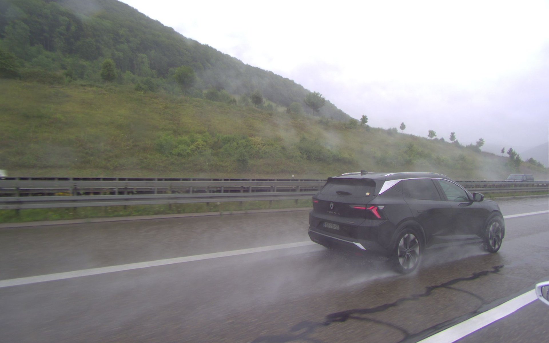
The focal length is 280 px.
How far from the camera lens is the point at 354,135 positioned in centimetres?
7026

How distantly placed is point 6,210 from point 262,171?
2966 cm

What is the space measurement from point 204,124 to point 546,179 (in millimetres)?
46582

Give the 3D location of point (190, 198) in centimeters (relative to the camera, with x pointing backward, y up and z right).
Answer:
(-969, -81, -297)

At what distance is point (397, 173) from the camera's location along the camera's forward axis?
171 ft

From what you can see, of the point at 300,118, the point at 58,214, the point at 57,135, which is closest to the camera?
the point at 58,214

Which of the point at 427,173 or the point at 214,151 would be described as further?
the point at 427,173

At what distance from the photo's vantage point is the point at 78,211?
8307 mm

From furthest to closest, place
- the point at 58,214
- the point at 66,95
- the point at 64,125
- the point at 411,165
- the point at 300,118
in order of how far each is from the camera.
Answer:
the point at 300,118 > the point at 411,165 > the point at 66,95 > the point at 64,125 > the point at 58,214

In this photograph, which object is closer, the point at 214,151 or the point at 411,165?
the point at 214,151

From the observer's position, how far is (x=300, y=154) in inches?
1717

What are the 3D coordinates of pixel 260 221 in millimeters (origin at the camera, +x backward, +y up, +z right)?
(-3383, -556, -190)

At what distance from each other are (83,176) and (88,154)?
73.4ft

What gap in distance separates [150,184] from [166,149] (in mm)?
26229

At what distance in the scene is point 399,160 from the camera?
57.1 m

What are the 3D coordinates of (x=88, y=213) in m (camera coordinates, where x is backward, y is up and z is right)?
(-8.36, -1.15, -5.59)

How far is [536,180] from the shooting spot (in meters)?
26.6

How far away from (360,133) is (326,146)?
28902mm

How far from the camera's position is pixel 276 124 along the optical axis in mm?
57680

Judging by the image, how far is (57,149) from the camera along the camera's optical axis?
2739cm

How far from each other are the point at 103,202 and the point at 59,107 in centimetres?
3892

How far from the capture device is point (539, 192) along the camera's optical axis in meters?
26.4

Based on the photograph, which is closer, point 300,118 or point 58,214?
point 58,214
